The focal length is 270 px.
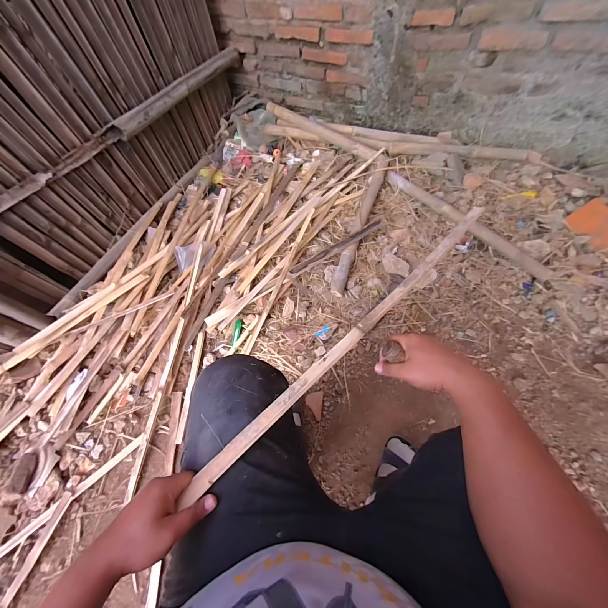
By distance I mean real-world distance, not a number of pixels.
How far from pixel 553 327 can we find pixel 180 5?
5.791 ft

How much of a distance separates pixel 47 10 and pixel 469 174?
1448 mm

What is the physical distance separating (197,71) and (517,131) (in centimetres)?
138.9

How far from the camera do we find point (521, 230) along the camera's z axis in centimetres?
94.6

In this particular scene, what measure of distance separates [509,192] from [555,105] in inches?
14.20

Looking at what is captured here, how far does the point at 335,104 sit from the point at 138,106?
2.816 feet

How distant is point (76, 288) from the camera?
94.7 centimetres

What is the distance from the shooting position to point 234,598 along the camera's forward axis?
27.7 cm

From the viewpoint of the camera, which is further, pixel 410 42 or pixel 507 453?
pixel 410 42

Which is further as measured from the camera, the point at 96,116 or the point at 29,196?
the point at 96,116

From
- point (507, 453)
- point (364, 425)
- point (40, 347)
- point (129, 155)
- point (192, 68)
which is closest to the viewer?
point (507, 453)

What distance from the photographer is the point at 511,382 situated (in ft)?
2.563

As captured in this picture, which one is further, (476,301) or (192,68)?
(192,68)

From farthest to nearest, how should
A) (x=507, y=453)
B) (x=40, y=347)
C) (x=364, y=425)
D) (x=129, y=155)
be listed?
(x=129, y=155) → (x=40, y=347) → (x=364, y=425) → (x=507, y=453)

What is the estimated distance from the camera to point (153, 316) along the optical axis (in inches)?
36.57

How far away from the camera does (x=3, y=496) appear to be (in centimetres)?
70.8

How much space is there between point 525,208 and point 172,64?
1491 mm

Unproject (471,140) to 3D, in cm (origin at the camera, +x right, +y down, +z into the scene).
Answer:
(75.6, -73.7, 120.3)

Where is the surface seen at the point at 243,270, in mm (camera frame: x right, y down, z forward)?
(-225, -127, 1000)

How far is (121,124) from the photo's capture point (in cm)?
93.1

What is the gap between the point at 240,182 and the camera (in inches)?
48.87

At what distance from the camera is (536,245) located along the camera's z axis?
2.908 feet

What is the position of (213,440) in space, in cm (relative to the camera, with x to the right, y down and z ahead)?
(-13.1, 19.7, 38.7)
